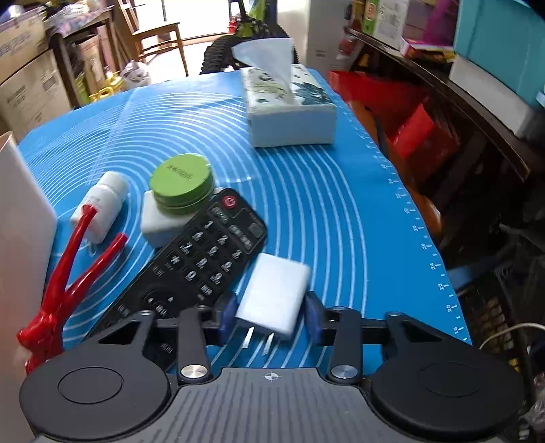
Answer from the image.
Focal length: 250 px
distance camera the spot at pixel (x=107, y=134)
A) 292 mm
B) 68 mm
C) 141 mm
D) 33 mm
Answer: A)
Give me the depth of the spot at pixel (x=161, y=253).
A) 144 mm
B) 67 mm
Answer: A)
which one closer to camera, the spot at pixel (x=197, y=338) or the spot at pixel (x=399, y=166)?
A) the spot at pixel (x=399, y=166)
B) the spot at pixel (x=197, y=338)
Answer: B)
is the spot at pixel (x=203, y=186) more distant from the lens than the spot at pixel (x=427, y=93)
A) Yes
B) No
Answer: B)
